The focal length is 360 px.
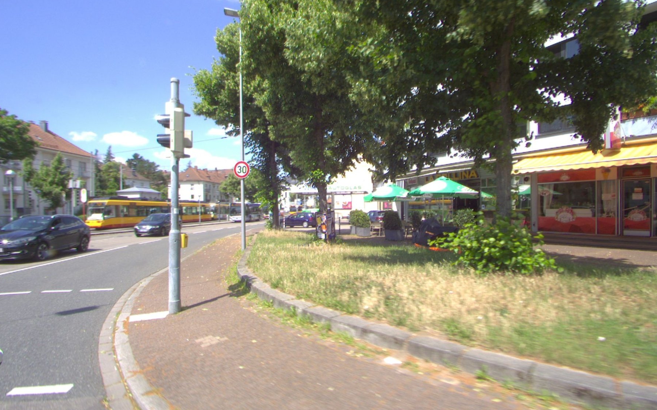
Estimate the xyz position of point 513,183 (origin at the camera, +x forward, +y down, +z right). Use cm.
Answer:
(674, -38, 342)

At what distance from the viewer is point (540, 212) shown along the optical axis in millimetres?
16444

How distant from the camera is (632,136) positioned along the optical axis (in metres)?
12.8

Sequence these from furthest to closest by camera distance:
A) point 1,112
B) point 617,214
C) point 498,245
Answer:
point 1,112 → point 617,214 → point 498,245

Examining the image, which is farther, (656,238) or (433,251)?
(656,238)

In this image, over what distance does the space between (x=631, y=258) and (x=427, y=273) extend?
8.22 metres

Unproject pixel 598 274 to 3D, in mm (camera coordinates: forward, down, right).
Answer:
(6187, 1145, 4565)

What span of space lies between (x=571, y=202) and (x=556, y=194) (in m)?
1.79

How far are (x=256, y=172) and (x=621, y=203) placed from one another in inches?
657

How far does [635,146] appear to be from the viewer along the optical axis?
12715 millimetres

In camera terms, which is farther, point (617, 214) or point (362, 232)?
point (362, 232)

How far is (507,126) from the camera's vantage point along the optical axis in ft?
21.2

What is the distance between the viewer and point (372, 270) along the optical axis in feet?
23.0

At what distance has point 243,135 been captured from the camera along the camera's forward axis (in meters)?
20.9

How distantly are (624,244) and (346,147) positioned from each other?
10.6 meters

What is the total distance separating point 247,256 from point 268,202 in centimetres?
1115

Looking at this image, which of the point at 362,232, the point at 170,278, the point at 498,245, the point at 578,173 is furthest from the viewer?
the point at 362,232

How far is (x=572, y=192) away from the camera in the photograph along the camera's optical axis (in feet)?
58.1

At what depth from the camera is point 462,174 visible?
65.8 feet

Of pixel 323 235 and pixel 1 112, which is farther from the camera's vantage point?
pixel 1 112

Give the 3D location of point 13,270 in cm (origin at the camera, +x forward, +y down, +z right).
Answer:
(924, 164, -823)

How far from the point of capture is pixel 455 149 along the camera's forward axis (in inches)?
308

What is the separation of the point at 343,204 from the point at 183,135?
210 feet
